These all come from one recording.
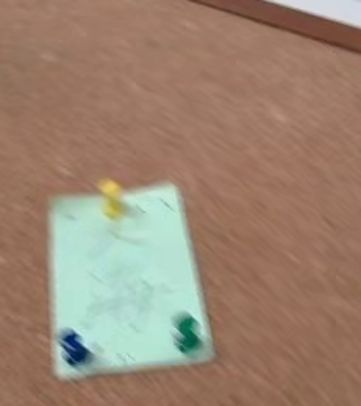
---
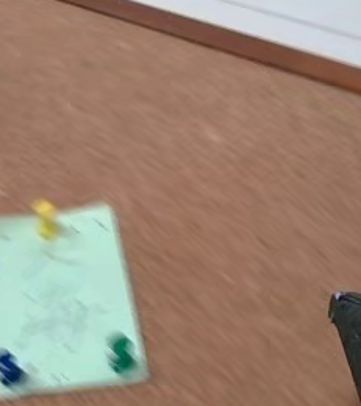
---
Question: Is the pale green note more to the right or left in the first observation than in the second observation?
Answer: Right.

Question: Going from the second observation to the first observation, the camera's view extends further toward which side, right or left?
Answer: Left.

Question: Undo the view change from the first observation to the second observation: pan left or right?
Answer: Left.

